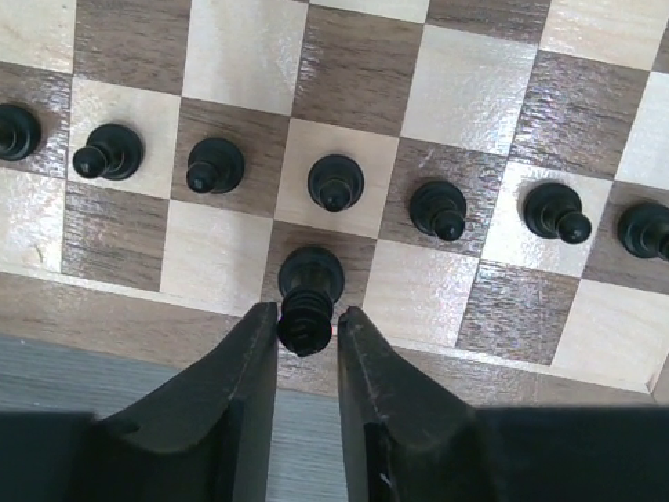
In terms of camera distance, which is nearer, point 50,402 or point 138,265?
point 138,265

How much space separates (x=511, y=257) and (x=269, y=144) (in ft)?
0.252

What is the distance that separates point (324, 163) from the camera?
16.2 cm

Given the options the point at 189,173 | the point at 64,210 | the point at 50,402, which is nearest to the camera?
the point at 189,173

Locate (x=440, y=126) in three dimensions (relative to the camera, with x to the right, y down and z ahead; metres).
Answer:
(0.029, -0.034, 0.164)

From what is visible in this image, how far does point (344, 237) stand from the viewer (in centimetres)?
17.4

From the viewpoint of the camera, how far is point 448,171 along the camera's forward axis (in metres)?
0.167

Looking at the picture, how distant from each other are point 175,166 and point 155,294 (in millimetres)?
41

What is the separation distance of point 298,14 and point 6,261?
0.114m

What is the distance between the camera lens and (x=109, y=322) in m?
0.184

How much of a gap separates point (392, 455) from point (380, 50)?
12.5cm

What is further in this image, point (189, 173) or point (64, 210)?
point (64, 210)

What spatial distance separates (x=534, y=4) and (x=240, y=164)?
8.7cm

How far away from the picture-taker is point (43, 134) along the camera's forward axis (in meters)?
0.166

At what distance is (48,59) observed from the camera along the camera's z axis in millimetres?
159

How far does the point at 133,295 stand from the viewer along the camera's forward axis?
18.1 centimetres

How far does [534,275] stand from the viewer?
6.95 inches

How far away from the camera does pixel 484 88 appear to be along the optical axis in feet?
0.526

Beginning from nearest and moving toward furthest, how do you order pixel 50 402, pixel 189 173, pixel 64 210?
pixel 189 173 < pixel 64 210 < pixel 50 402

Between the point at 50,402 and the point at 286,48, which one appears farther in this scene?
the point at 50,402

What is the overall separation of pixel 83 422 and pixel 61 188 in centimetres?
15.1

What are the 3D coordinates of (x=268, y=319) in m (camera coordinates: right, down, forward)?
(-0.015, 0.015, 0.131)

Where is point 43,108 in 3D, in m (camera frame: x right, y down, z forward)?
(-0.082, -0.040, 0.163)
